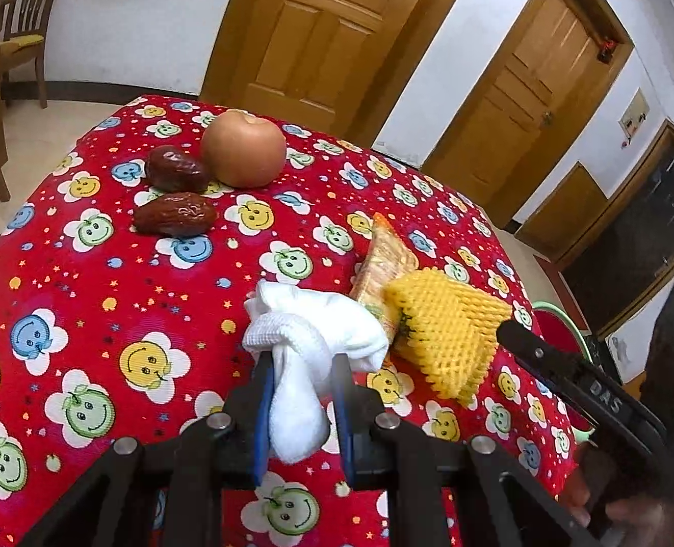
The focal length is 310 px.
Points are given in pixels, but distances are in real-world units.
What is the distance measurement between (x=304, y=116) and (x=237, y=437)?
1913 millimetres

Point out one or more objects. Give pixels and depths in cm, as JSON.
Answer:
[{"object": "round brown fruit", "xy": [243, 149], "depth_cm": 22.7}, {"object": "crumpled white tissue", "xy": [311, 336], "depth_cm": 11.5}, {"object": "smiley-flower red tablecloth", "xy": [72, 311], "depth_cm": 12.7}, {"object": "table", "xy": [56, 260], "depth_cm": 13.7}]

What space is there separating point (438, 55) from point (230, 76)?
1135mm

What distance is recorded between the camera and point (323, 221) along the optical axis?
27.0 centimetres

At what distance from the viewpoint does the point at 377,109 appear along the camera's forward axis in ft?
5.037

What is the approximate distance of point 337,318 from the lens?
0.433 ft

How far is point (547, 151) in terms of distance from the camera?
181.4 centimetres

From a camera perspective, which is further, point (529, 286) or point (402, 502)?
point (529, 286)

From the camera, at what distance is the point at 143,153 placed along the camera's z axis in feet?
0.760

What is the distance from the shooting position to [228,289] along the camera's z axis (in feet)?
0.615

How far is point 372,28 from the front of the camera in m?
1.318

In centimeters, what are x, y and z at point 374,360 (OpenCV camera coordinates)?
(1.7, 3.9, 13.7)

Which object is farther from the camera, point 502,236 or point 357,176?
point 502,236

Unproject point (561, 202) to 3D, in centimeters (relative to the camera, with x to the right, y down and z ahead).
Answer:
(189.1, -59.8, 209.0)

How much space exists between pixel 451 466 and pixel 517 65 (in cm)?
228.0

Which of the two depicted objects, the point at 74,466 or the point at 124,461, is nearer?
the point at 124,461

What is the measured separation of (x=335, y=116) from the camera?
5.657 ft

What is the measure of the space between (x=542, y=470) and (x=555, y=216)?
8.962 ft
